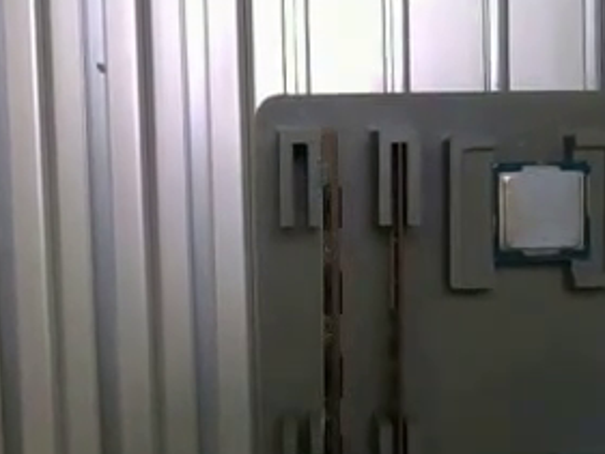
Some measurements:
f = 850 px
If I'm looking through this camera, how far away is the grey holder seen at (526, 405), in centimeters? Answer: I'd estimate 33.9 cm.
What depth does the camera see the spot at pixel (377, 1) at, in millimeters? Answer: Somewhere near 331 mm.
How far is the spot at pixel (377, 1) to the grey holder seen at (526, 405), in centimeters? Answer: My estimate is 16.9 cm.
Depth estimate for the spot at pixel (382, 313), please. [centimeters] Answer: It's 33.3 cm away.
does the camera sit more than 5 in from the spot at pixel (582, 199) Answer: Yes
